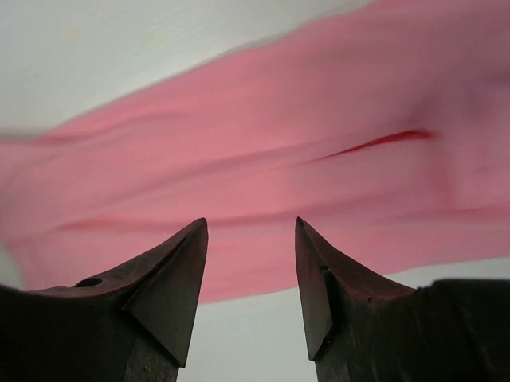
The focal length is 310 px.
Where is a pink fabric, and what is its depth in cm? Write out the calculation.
Position in the image: (259, 138)
Opposite edges: (244, 52), (280, 289)
Apparent size = √((280 - 244)² + (289 - 52)²) = 240 px
Real size ≈ 20.0 cm
Depth = focal length · real size / apparent size = 310 · 20.0 / 240 = 25.8 cm
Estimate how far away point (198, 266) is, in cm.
12.9
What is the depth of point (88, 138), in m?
0.266
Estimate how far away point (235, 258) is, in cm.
28.0
